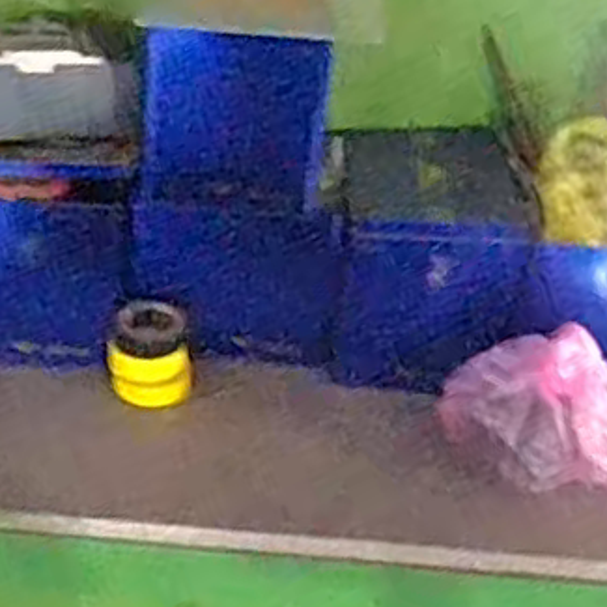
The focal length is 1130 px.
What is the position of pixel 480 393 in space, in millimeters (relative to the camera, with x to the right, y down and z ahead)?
(120, 60, 762)

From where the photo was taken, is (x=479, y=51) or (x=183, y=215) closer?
(x=183, y=215)

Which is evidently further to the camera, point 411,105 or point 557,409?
point 411,105

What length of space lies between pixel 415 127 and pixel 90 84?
0.271m

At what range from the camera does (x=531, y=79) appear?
90.1 cm

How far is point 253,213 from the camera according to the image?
788 mm

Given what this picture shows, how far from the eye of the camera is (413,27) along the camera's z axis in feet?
2.883

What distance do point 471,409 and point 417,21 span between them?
31.2 cm

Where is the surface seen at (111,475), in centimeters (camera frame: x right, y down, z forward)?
(-14.4, 12.8, 84.5)

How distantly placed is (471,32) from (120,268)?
0.332 meters

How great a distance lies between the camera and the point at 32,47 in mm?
768

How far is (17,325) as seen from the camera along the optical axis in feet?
2.665

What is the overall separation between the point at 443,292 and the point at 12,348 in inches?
12.46

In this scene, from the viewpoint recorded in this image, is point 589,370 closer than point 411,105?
Yes

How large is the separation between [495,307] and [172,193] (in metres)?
0.250

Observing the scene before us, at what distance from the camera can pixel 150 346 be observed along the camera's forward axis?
0.825m

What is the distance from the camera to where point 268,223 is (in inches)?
31.13

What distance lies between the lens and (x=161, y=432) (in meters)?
0.847

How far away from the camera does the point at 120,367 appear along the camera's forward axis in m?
0.825

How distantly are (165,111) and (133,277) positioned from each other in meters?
0.126

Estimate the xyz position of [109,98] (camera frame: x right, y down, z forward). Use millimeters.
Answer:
(-135, -143, 781)
